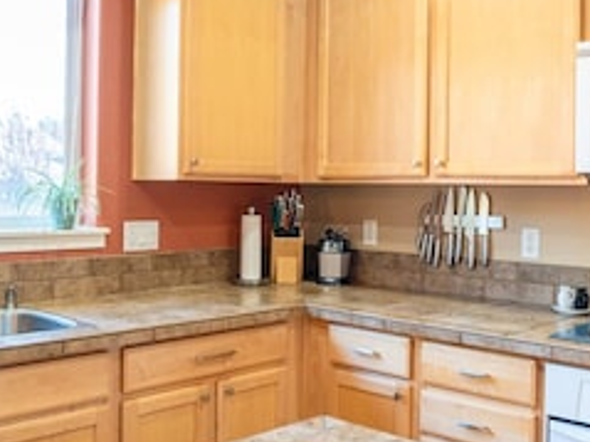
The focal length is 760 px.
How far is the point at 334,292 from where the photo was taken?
10.1ft

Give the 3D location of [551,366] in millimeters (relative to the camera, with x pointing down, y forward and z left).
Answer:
(413, 2163, -736)

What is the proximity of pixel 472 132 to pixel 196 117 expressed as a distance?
1.02 metres

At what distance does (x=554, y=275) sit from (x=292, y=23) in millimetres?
1463

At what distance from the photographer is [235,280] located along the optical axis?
10.9 ft

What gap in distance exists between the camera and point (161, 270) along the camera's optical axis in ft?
10.1

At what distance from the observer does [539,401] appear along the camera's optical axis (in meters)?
2.20

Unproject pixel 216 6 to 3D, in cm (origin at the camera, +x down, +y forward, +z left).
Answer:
(-83, 288, 30)

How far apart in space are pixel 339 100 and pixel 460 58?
587 mm

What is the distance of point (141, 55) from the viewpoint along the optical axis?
2.94 metres

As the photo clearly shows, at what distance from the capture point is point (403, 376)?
252cm

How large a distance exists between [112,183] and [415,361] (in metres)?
1.33

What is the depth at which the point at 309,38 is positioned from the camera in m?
3.20

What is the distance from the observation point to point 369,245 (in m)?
3.38

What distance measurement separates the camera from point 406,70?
287cm

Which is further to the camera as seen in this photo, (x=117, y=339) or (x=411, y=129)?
(x=411, y=129)

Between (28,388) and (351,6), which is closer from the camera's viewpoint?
(28,388)

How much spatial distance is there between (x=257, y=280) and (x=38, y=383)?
4.28 feet

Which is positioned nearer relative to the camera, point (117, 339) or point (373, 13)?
point (117, 339)

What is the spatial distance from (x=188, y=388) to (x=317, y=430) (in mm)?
1166

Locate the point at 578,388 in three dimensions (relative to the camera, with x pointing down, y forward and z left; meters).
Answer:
(0.46, 2.10, -0.79)
